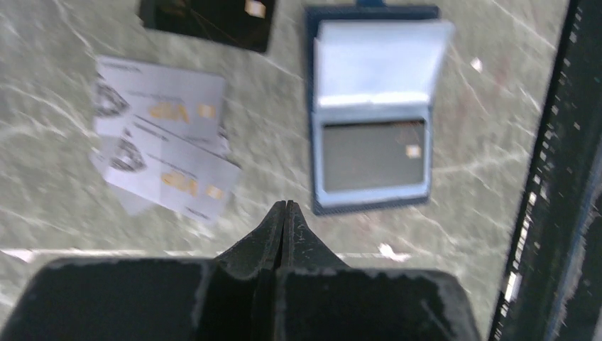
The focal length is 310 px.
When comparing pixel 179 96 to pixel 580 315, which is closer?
pixel 179 96

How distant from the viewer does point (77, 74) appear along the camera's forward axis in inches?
8.25

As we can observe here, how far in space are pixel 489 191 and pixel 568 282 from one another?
0.472ft

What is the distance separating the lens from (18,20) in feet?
0.651

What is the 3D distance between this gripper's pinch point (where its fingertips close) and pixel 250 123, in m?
0.106

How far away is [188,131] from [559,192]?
13.50 inches

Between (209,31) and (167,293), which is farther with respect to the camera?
(209,31)

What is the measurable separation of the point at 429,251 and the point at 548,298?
0.154 metres

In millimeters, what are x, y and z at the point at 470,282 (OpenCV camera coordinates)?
(167, 108, 299)

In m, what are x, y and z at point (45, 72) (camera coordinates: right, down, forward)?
(-0.174, -0.068, 0.206)

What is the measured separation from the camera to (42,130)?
213 millimetres

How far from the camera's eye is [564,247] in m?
0.306

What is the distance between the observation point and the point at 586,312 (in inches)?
12.73

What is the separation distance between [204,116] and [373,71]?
0.129 m

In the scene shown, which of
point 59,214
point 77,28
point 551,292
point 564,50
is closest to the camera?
point 77,28

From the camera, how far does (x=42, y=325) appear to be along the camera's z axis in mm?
30

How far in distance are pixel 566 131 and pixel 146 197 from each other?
1.213 ft

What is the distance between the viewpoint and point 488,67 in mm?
256

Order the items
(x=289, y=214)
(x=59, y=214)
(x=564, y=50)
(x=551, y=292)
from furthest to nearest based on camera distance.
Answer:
1. (x=551, y=292)
2. (x=564, y=50)
3. (x=59, y=214)
4. (x=289, y=214)

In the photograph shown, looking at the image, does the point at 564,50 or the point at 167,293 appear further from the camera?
the point at 564,50

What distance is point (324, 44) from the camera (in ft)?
0.686

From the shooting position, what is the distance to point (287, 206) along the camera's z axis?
5.23 inches

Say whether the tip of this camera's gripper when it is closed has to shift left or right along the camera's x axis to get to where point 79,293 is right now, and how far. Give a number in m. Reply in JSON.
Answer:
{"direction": "left", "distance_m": 0.017}

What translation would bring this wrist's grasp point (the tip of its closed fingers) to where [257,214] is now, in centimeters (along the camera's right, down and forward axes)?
(-2.9, 1.7, 10.1)

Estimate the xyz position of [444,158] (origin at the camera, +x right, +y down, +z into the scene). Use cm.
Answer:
(12.6, -1.2, 26.7)

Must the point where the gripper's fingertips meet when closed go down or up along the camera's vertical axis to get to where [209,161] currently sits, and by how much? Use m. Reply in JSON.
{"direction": "up", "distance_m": 0.026}

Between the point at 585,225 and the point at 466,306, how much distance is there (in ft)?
1.246
